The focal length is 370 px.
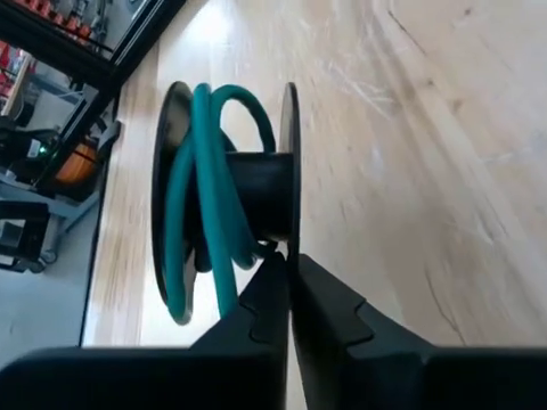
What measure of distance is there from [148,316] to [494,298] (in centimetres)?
19.6

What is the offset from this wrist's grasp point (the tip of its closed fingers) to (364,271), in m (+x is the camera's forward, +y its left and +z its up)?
(0.025, -0.027, -0.006)

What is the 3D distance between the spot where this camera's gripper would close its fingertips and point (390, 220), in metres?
0.04

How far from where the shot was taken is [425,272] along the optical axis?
11.9 centimetres

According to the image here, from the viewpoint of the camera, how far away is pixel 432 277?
117 mm

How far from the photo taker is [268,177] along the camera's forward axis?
0.10 meters

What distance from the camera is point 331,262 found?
0.479ft

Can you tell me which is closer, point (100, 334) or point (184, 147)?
point (184, 147)

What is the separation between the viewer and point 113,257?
30.4 cm

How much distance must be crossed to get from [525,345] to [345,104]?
11.2cm

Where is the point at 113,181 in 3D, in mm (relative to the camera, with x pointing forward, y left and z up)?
(365, 162, 24)

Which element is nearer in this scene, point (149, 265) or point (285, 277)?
point (285, 277)

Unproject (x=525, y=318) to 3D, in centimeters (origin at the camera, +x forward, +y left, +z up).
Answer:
(9.7, -6.5, -2.9)

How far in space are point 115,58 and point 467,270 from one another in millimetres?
500

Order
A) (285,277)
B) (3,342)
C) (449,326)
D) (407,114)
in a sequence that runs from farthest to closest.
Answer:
(3,342)
(407,114)
(449,326)
(285,277)

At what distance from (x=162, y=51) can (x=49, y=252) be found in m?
3.22

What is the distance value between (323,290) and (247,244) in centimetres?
2.6

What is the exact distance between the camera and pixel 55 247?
2.96 metres

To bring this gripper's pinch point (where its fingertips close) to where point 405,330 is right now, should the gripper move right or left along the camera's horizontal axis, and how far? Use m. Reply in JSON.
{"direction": "right", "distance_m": 0.017}

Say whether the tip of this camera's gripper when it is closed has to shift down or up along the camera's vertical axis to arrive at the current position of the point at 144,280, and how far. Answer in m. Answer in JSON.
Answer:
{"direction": "down", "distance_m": 0.035}

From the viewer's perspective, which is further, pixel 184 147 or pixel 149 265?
pixel 149 265

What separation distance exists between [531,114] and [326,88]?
90 millimetres

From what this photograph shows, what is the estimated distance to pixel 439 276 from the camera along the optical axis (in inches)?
4.55

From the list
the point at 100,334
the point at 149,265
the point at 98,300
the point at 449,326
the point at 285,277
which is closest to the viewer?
the point at 285,277

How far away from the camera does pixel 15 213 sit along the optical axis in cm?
53.3

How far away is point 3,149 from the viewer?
56.0cm

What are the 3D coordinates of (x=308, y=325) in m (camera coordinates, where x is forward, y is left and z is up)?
(0.082, -0.008, -0.026)
